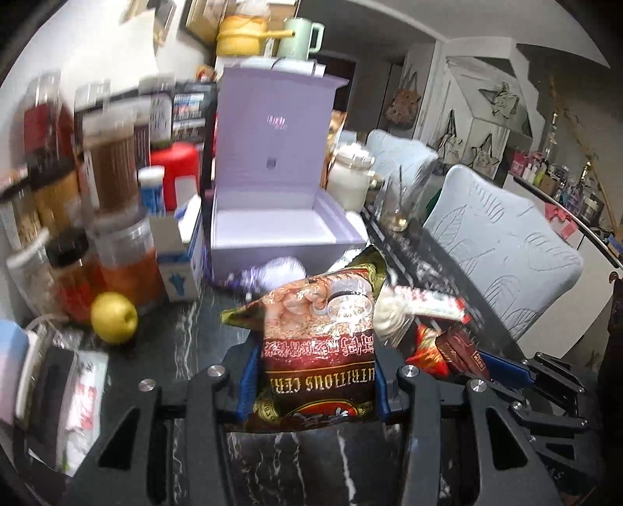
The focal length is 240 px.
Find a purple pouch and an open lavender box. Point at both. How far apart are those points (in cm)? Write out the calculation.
Purple pouch: at (273, 271), depth ~ 28.6 cm
Open lavender box: at (273, 230), depth ~ 42.9 cm
Offset across the image ~ 7.3 cm
Depth offset = 42.9 - 28.6 = 14.3 cm
Straight-line distance = sqrt(offset across the image**2 + depth offset**2) = sqrt(7.3**2 + 14.3**2) = 16.1 cm
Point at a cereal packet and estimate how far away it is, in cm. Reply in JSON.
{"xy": [319, 343], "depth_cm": 8.2}
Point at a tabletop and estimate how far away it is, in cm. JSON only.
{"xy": [187, 350], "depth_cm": 21.6}
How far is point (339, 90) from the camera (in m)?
3.141
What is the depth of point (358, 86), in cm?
299.5
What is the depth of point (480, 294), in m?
0.389
